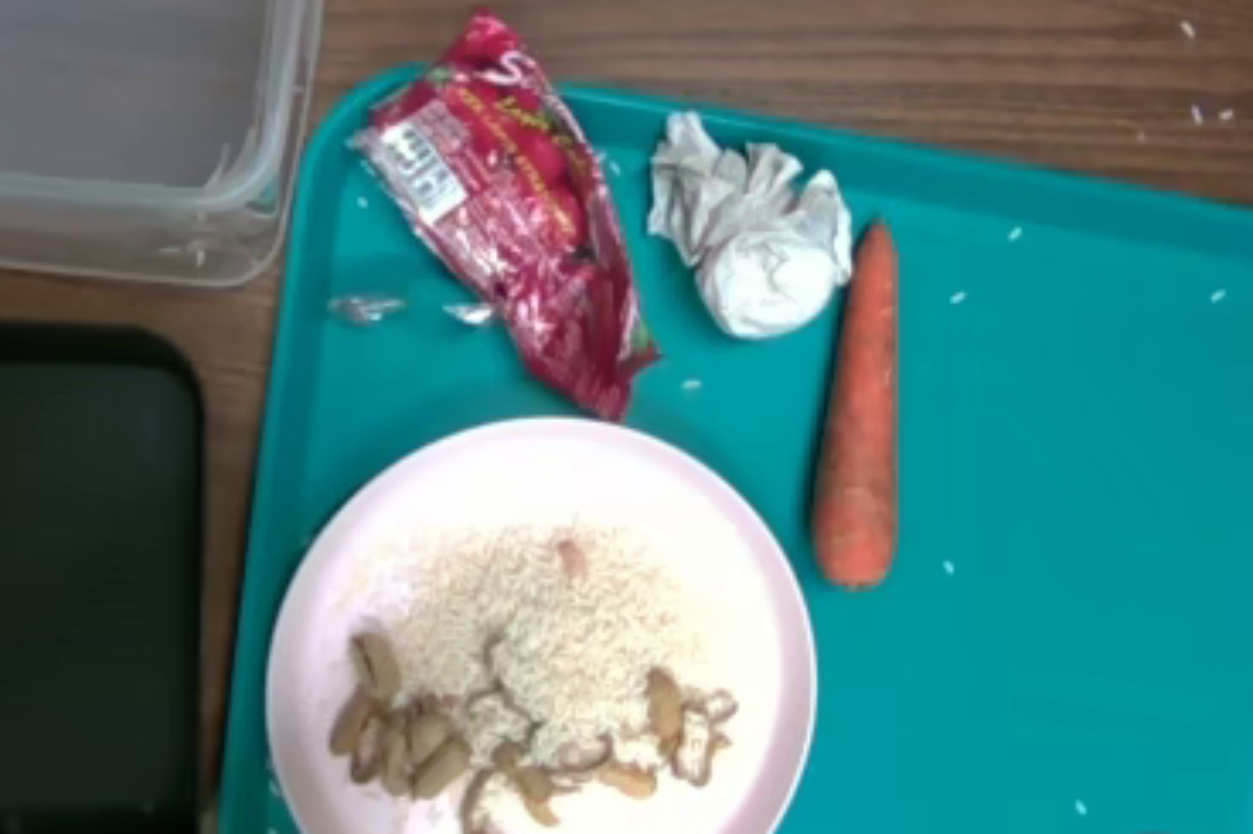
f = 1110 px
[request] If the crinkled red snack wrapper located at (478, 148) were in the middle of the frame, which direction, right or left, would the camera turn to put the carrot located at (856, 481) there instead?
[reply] Right.
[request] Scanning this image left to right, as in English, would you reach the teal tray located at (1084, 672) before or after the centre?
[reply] After.
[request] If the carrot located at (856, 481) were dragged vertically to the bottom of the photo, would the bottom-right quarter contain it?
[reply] Yes.
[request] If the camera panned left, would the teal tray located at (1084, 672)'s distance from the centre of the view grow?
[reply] Yes.
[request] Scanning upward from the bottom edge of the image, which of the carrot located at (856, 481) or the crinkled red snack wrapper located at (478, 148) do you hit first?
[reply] The carrot.
